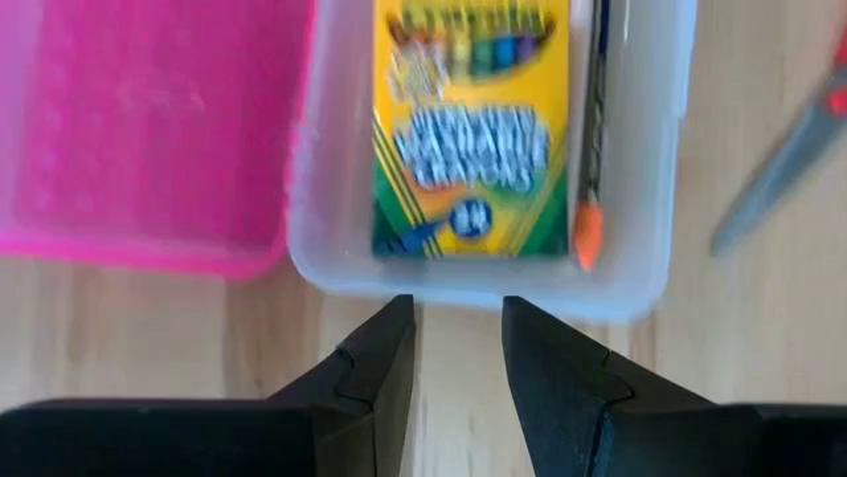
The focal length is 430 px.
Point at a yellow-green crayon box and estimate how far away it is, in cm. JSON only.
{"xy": [469, 53], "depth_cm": 15.1}
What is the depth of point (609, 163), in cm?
16.8
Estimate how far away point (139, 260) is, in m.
0.188
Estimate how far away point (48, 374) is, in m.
0.194
